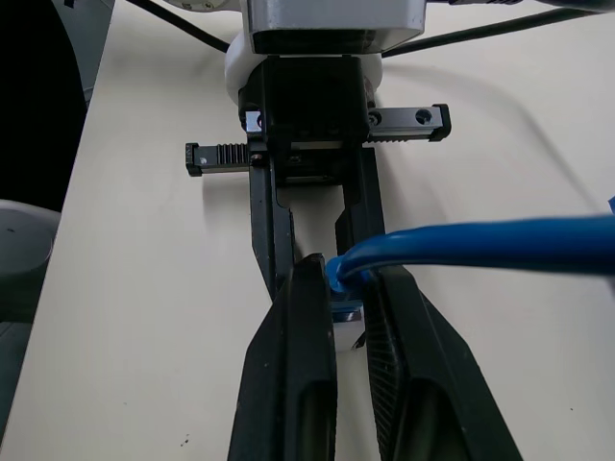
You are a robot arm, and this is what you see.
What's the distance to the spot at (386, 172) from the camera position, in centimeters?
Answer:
20.1 cm.
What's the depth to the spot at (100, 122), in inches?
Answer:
8.5 in.
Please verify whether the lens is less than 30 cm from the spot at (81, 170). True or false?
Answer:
True.
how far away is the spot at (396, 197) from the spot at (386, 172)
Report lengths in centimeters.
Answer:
1.5 cm.
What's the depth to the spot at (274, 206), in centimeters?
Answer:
13.3 cm.
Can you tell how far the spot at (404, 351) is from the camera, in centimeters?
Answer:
6.2 cm.
